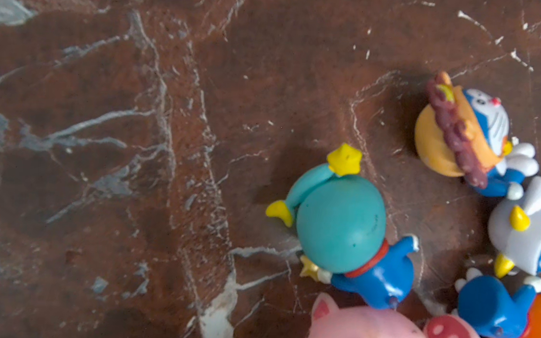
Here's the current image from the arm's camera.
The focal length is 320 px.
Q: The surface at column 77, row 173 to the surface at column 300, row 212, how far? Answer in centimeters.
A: 6.7
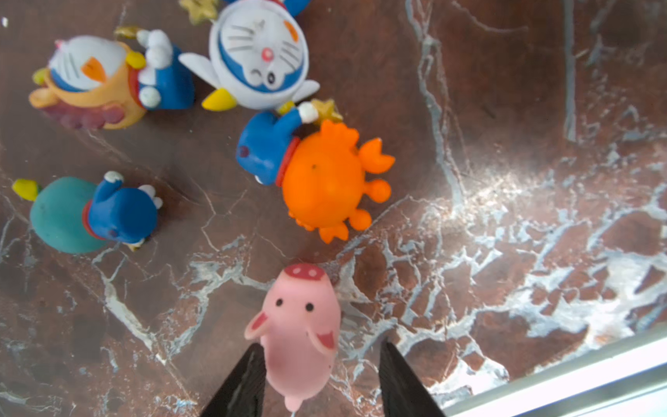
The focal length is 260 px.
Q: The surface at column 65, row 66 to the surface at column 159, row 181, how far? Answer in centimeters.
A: 4.7
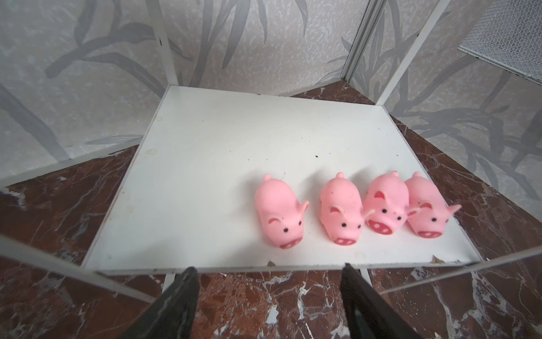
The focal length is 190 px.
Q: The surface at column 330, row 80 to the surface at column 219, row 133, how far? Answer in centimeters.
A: 61.5
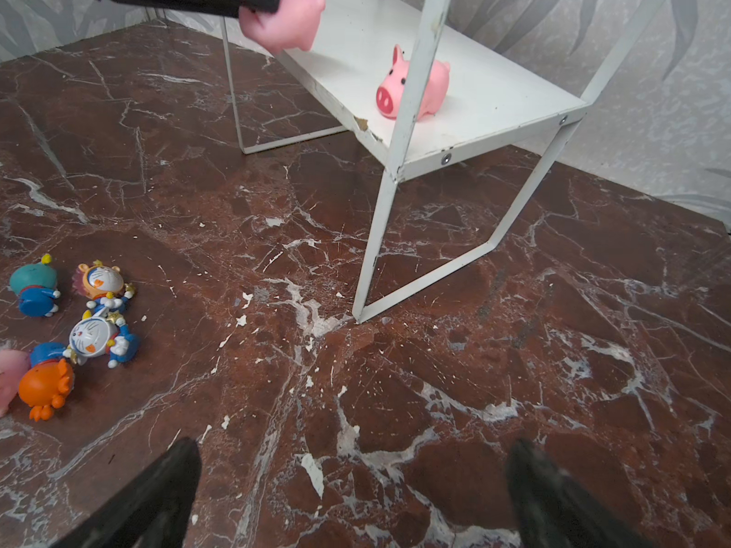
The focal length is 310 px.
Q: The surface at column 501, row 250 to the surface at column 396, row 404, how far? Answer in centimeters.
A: 23.1
